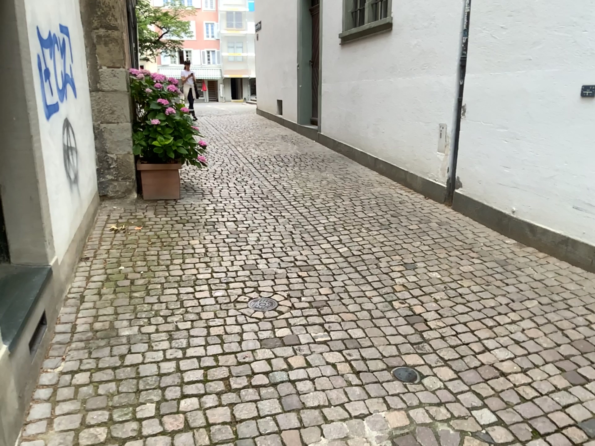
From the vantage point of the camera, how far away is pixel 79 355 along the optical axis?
2457mm

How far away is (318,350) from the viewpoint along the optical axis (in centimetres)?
260

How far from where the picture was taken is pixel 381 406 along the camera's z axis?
220 centimetres

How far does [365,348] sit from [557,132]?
2.23 metres

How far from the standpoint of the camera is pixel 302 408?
2156mm

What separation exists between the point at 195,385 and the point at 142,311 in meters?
0.82

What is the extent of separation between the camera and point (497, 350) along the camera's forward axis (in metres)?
2.61

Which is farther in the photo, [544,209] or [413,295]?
[544,209]

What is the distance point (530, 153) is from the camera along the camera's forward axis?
151 inches

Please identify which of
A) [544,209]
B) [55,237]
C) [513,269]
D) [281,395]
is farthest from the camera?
[544,209]

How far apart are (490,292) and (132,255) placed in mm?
2583

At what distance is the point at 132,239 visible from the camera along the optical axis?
13.6 feet

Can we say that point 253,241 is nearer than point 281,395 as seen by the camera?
No

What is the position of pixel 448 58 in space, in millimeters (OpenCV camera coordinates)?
(1547, -1639, 4902)

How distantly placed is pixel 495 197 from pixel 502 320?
171cm

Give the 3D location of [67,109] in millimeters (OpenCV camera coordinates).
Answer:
(-1633, -828, 3586)

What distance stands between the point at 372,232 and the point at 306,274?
1.07 m

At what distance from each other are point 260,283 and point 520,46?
2736mm

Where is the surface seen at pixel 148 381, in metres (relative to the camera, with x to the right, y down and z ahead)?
(-0.67, 0.73, 2.30)

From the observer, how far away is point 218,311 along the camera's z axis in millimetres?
2979

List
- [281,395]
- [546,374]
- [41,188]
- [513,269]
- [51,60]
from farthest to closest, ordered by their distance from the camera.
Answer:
[513,269]
[51,60]
[41,188]
[546,374]
[281,395]

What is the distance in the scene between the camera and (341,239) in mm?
4242

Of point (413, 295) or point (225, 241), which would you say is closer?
point (413, 295)
